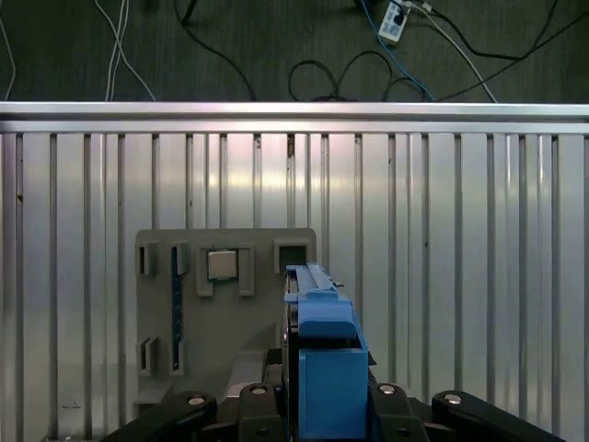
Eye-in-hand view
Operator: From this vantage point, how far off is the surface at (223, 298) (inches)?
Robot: Around 16.5 inches.
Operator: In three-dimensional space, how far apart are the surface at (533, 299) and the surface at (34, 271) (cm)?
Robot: Around 59.5 centimetres.
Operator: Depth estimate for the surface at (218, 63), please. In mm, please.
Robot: Around 1273 millimetres.
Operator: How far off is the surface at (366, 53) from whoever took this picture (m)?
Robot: Around 1.282 metres.
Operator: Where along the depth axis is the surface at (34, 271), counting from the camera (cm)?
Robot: Around 42.5 centimetres.
